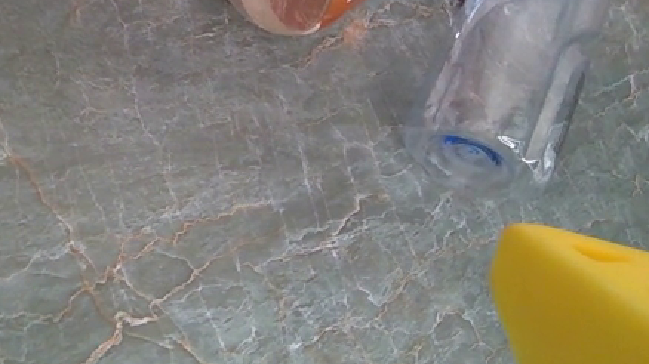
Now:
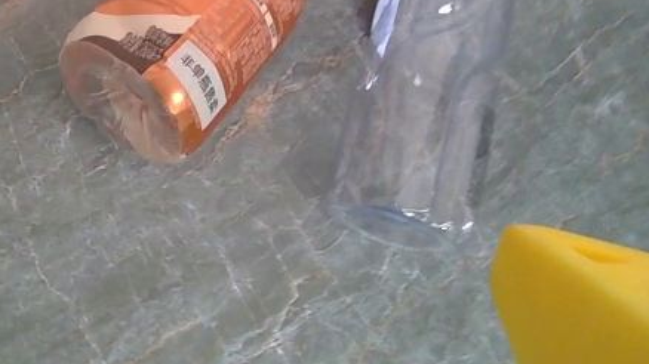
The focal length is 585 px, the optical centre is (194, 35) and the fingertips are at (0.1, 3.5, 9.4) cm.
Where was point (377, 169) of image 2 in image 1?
[475, 97]
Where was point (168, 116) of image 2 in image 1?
out of view
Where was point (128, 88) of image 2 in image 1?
out of view
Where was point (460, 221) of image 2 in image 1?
[544, 162]
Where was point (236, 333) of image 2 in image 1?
[299, 225]
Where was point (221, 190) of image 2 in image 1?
[310, 91]
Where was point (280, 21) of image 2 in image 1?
out of view
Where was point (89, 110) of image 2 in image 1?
out of view
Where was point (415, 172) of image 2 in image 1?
[511, 109]
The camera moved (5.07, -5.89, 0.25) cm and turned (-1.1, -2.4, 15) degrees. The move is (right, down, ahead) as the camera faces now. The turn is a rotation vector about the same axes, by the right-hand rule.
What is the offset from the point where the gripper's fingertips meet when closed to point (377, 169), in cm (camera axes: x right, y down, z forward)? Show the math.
Same point in image 1: (475, 97)
Lens distortion: small
Corrected for the turn = (475, 97) rotated by (1.1, 2.4, -15) degrees = (511, 7)
Parallax in y = 7 - 169 = -162 px
Pixels from centre = 7 - 35 = -28 px
Depth = (focal length × move down - pixels from centre × move ahead) / parallax = (585 × (-5.89) - (-28) × 0.25) / (-162) = (-3445.65 - (-7)) / (-162) = -3438.65 / (-162) = 21.2 cm
Right of the camera = (x - centre x) × depth / focal length = (377 - 194) × 21.2 / 585 = 6.6 cm
Down from the camera = (y - centre y) × depth / focal length = (169 - 35) × 21.2 / 585 = 4.9 cm
From the fingertips = (right, down, depth) - fingertips = (6.6, 4.9, 21.2) - (0.1, 3.5, 9.4) = (6.5, 1.4, 11.8) cm
Between the fingers? no
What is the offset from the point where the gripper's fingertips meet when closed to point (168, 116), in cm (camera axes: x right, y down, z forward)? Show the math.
Same point in image 1: out of view, so can't triangulate
Depth by eye ≈ 17.8 cm
Right of the camera = (x - centre x) × depth / focal length = (168 - 194) × 17.8 / 585 = -0.8 cm
Down from the camera = (y - centre y) × depth / focal length = (116 - 35) × 17.8 / 585 = 2.5 cm
From the fingertips = (right, down, depth) - fingertips = (-0.8, 2.5, 17.8) - (0.1, 3.5, 9.4) = (-0.9, -1.0, 8.4) cm
Between the fingers? no
